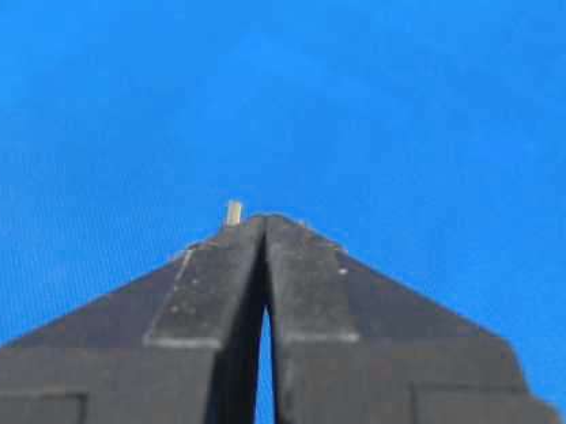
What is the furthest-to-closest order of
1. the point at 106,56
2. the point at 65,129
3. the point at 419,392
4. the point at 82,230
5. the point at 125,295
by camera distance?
the point at 106,56 → the point at 65,129 → the point at 82,230 → the point at 125,295 → the point at 419,392

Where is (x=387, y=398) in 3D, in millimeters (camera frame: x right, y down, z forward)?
(10, 17, 82)

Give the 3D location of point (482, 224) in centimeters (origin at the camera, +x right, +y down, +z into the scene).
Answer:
(7.0, 0.5, 31.0)

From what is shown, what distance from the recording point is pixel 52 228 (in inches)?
10.55

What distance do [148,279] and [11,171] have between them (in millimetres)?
176

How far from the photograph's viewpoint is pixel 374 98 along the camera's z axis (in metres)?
0.339

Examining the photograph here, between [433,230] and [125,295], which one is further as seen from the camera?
[433,230]

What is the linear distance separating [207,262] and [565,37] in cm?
31.4

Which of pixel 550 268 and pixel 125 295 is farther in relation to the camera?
pixel 550 268

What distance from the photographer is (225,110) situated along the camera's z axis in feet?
1.037

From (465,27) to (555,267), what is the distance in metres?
0.125

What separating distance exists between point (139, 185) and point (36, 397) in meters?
0.208

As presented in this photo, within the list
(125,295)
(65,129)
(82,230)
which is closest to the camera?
(125,295)

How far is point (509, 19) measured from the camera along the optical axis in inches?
15.45

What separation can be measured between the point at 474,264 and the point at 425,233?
0.019m

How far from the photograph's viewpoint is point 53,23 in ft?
1.063

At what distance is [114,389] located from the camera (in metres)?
0.083

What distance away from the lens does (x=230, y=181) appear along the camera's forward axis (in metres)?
0.296

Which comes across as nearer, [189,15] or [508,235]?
[508,235]

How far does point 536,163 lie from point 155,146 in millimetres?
145

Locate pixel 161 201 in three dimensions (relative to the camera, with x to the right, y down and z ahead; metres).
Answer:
(-0.039, -0.003, 0.284)

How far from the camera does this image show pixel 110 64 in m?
0.318

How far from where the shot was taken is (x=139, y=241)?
10.73 inches
